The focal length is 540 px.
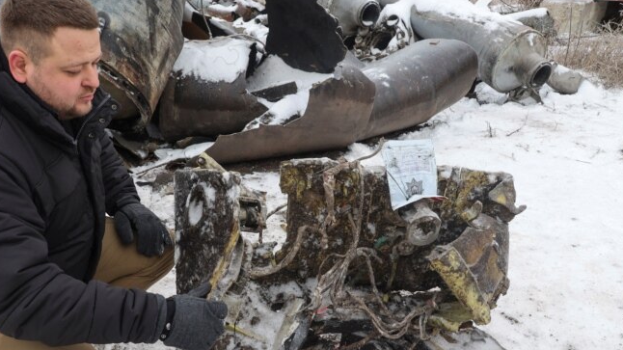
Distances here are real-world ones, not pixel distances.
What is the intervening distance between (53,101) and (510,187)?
1430mm

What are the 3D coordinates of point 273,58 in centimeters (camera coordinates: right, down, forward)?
(-28, -86, 403)

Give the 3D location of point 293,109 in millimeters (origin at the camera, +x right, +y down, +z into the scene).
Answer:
(-119, -432, 3581)

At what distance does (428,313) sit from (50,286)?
3.83 ft

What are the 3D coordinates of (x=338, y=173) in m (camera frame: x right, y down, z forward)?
(0.09, -0.01, 1.78)

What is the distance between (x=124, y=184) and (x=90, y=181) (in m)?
0.54

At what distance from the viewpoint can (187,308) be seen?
147 centimetres

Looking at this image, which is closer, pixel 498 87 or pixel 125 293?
pixel 125 293

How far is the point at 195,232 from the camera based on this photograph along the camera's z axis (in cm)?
175

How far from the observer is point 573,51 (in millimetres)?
6410

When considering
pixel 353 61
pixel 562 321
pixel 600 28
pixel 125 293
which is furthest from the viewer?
pixel 600 28

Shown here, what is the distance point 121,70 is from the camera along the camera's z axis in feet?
9.97

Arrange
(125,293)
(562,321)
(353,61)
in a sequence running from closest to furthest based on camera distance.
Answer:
(125,293) < (562,321) < (353,61)

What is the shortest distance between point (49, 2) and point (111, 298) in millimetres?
788

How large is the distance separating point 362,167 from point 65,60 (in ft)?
3.12

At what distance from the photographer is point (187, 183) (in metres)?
1.70

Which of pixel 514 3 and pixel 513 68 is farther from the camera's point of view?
pixel 514 3

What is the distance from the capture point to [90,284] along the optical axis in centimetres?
136

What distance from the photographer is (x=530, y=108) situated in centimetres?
527

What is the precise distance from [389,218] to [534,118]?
3682 millimetres

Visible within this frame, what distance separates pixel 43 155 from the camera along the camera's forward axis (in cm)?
147

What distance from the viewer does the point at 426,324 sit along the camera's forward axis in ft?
6.01

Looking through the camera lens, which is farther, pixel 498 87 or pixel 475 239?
pixel 498 87
